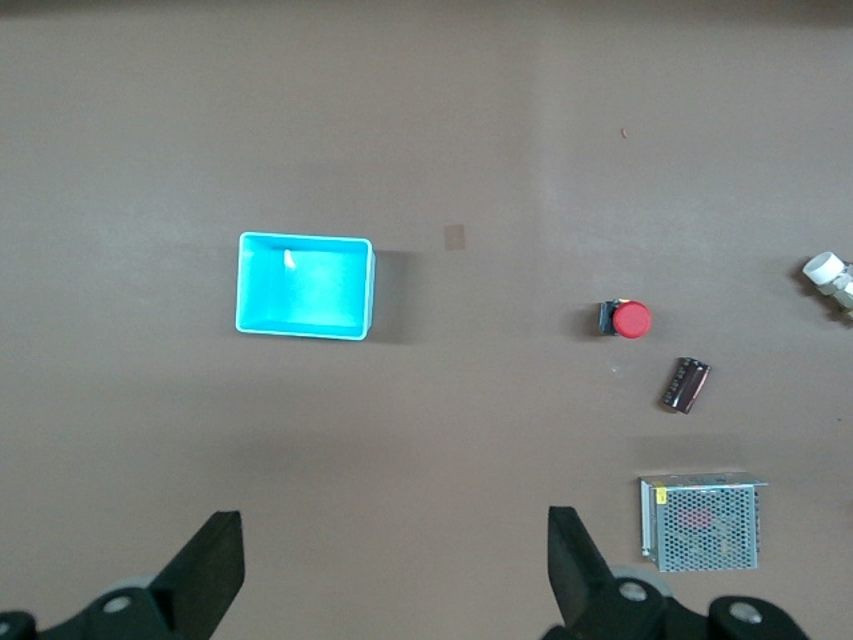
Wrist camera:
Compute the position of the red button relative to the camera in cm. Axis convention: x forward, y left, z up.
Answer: (53.3, -20.8, 0.9)
